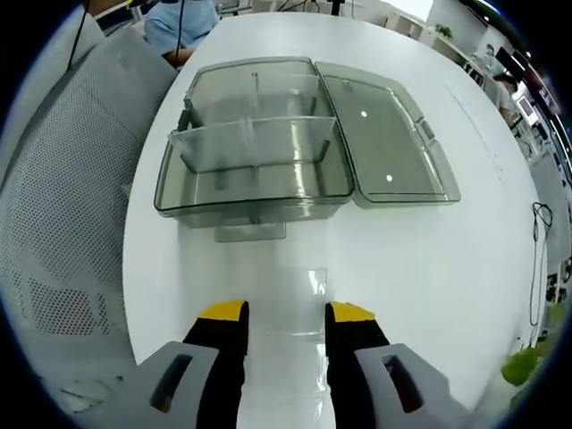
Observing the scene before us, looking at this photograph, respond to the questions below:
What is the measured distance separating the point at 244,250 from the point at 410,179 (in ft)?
0.45

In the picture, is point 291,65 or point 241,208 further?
point 291,65

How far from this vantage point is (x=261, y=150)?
0.440ft

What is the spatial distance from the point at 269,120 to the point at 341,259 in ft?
0.34

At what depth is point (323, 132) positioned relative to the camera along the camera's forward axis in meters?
0.12

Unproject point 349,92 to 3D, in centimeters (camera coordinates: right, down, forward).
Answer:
(6.2, -12.4, 14.8)

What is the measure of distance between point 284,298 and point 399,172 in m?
0.13

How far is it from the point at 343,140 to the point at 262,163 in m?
0.07

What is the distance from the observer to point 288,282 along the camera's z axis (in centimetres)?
12.5

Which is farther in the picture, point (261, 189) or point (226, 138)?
point (261, 189)

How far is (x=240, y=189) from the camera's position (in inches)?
5.60

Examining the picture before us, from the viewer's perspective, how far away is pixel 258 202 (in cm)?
9.1

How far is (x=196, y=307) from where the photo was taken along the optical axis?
0.383ft

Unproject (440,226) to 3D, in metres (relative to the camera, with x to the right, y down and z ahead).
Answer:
(0.148, 0.008, 0.138)

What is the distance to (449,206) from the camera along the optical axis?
5.70 inches

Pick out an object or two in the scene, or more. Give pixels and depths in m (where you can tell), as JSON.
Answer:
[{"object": "box", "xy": [255, 171], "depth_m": 0.147}, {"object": "mesh chair", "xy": [72, 197]}, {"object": "clear divider", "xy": [299, 290]}]

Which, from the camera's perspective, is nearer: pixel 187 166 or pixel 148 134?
pixel 187 166

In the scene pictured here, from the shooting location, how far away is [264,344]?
111 mm
